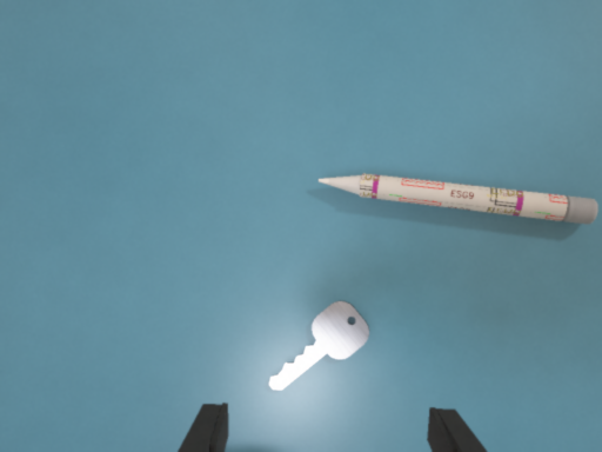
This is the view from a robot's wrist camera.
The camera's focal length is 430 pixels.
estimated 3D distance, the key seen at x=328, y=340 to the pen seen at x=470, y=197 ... 9 centimetres
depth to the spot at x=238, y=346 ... 21 centimetres
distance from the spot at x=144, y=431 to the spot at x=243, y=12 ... 22 centimetres
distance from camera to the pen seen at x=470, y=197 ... 18 centimetres
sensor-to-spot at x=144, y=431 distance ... 22 centimetres
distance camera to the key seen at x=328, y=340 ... 20 centimetres
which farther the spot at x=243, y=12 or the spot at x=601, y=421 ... the spot at x=243, y=12
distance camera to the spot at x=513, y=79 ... 19 centimetres
